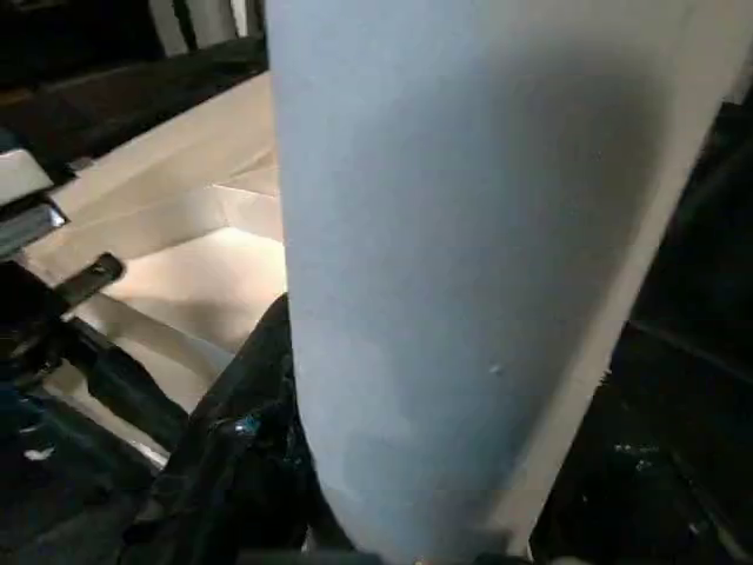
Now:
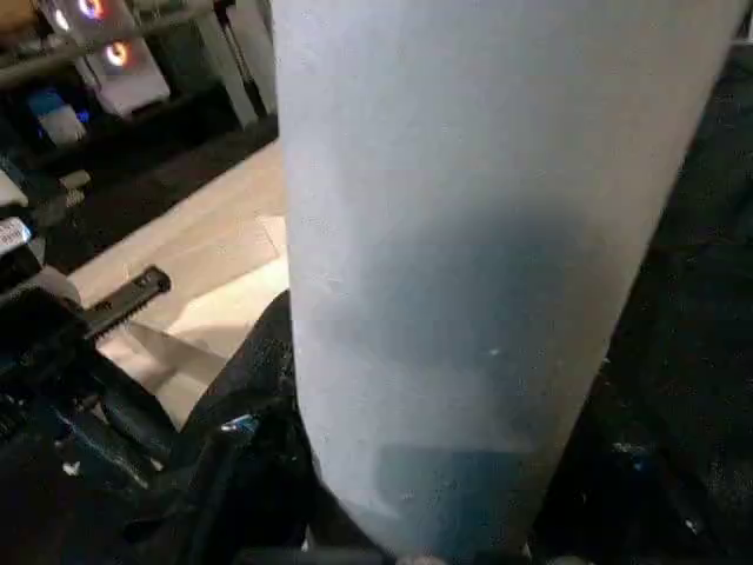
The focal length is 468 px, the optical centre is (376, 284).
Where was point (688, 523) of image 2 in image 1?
on the gripper
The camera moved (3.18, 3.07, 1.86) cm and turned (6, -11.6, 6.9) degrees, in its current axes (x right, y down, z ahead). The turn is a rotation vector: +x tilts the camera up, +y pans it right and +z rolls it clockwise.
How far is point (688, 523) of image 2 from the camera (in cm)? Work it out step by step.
Match in image 1: it moves with the camera, so can't triangulate
Depth by eye ≈ 5.8 cm
